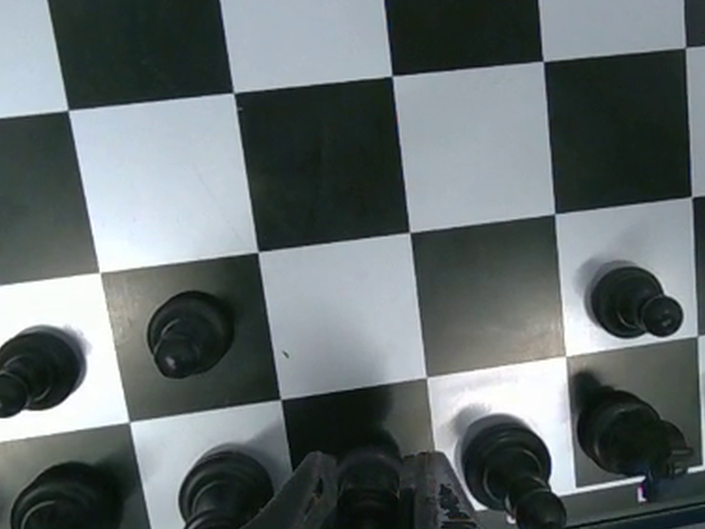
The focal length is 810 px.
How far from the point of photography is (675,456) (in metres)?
0.169

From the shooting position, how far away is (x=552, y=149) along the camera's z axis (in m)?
0.169

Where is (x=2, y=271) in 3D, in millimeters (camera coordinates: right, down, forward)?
(-68, 2, 165)

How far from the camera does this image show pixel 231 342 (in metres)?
0.169

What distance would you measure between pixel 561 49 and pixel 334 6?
47 millimetres

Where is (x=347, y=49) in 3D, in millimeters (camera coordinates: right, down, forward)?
(0, -42, 164)

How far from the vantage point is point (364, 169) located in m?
0.167

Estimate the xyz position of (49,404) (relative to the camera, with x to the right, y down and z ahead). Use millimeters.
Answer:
(-60, 28, 164)

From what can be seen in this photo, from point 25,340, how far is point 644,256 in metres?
0.129

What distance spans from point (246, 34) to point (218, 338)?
0.060 m

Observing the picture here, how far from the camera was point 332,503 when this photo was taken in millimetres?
115

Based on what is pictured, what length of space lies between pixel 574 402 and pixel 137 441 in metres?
0.095

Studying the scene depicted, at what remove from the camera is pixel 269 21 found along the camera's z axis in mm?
163

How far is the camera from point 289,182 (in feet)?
0.545

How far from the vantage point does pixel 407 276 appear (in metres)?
0.170

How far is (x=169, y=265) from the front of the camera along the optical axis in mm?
166

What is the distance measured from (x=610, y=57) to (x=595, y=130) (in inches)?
0.59

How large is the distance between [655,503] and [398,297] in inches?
3.11
